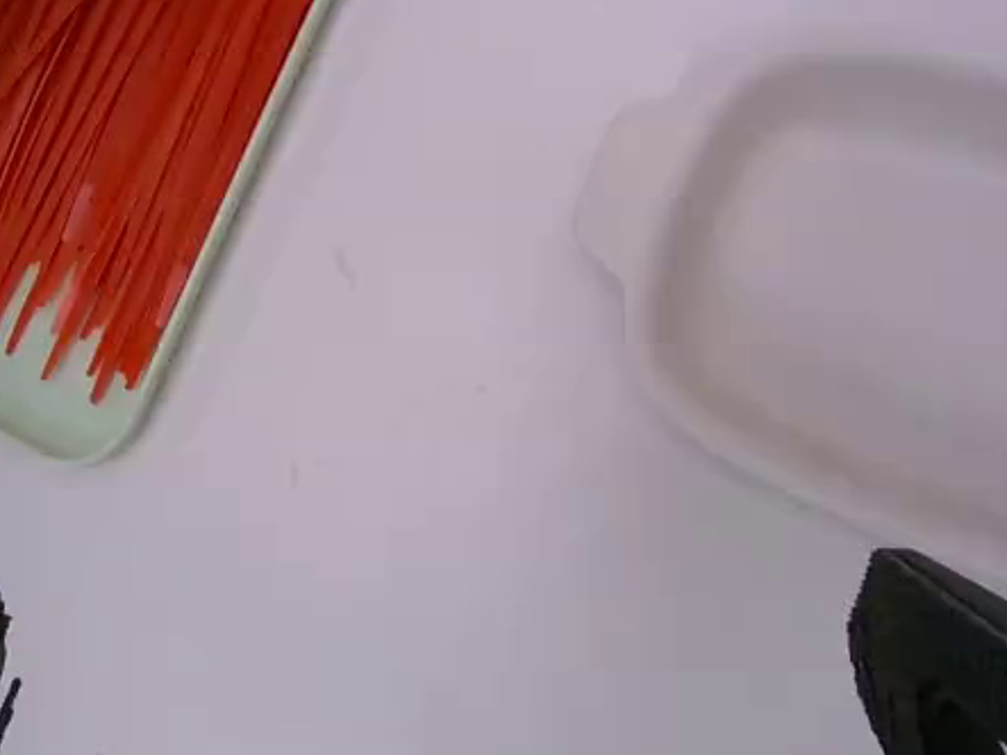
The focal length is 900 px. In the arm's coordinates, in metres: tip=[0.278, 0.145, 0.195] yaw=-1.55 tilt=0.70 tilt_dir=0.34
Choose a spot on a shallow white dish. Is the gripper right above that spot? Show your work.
Shallow white dish: pixel (878, 296)
Spot straight below the gripper: (603, 511)
Gap right in the image ≈ 0.094 m
Gap up in the image ≈ 0.071 m
Image right, in the arm's axes = (cos(yaw), sin(yaw)) = (cos(-1.55), sin(-1.55)) = (0.021, -1.000)
Image up, in the arm's axes = (-sin(yaw), cos(yaw)) = (1.000, 0.021)
Move = gap right * image right + gap up * image up = 0.094 * (0.021, -1.000) + 0.071 * (1.000, 0.021) = (0.073, -0.093) m
New position = tip + move = (0.278, 0.145) + (0.073, -0.093) = (0.351, 0.052) m
Distance to move = sqrt(0.073^2 + (-0.093)^2) = 0.118 m
Lined up (within 0.02 m)? 0.118 >= 0.02, so no
